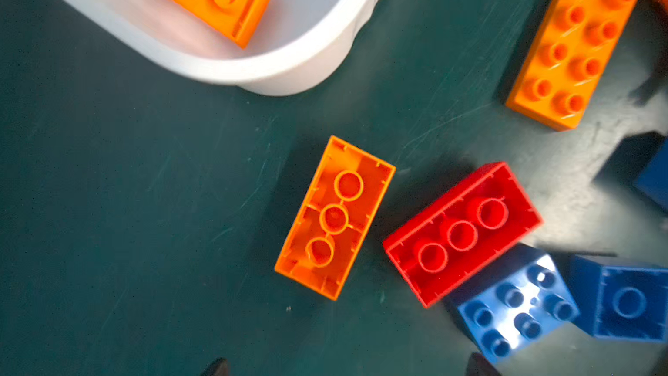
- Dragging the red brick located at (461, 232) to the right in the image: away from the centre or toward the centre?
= away from the centre
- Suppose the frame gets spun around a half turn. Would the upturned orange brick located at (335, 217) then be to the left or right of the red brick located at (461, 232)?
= right
